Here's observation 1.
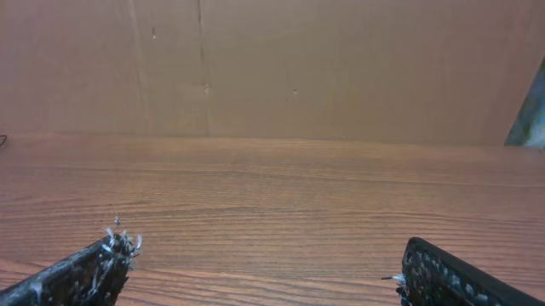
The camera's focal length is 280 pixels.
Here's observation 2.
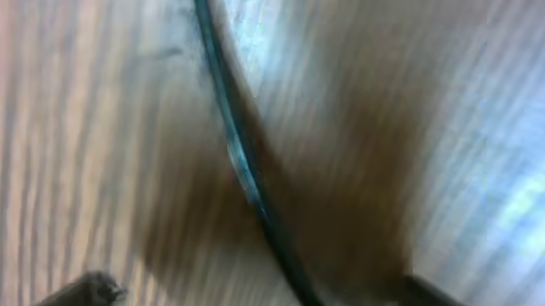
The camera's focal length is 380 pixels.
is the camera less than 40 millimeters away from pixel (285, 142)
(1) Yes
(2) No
2
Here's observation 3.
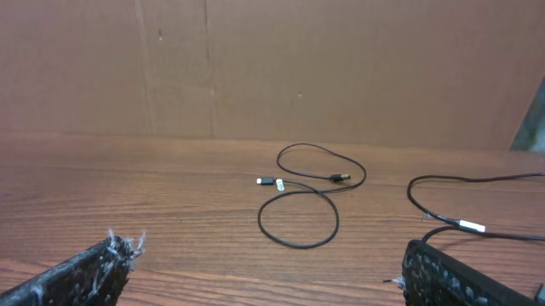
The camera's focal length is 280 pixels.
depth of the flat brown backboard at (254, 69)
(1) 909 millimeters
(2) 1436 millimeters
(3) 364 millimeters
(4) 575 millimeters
4
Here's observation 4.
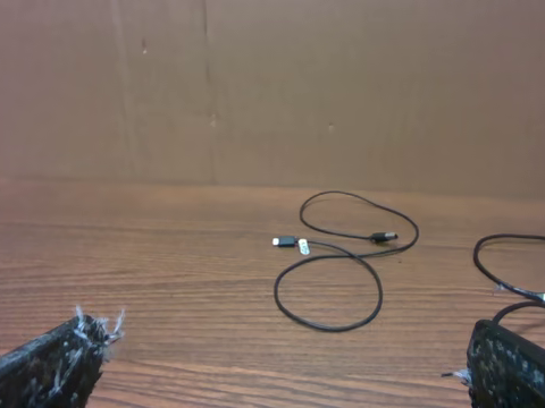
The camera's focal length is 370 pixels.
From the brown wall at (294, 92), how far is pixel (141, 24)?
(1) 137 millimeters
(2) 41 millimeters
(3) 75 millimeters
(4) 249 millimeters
4
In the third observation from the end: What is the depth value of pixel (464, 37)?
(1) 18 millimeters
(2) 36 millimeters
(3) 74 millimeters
3
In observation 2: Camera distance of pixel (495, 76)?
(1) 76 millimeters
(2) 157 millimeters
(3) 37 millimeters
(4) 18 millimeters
1
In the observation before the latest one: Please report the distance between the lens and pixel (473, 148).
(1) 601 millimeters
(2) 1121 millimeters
1
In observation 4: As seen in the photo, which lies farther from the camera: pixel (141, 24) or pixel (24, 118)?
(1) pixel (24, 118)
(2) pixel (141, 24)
1
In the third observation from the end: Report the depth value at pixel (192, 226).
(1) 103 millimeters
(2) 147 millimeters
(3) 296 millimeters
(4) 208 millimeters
1
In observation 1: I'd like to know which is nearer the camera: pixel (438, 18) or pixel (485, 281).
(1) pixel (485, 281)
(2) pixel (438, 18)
1
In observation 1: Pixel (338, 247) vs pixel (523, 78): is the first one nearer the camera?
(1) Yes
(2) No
1
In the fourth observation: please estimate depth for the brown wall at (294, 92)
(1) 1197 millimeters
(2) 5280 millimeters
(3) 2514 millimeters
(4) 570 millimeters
4
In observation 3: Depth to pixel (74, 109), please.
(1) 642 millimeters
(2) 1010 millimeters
1
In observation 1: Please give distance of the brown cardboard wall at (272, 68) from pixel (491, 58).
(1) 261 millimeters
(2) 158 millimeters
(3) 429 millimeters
3
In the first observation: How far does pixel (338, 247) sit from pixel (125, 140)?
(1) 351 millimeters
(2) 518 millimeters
2
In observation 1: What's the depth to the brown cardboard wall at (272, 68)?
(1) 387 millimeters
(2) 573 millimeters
2
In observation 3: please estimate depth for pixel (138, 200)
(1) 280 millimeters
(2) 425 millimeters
2
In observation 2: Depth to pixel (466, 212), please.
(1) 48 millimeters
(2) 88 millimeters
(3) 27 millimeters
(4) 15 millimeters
2
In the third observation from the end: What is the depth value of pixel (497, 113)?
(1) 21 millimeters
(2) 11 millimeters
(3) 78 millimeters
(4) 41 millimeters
3
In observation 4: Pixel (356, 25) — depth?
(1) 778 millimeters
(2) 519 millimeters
2
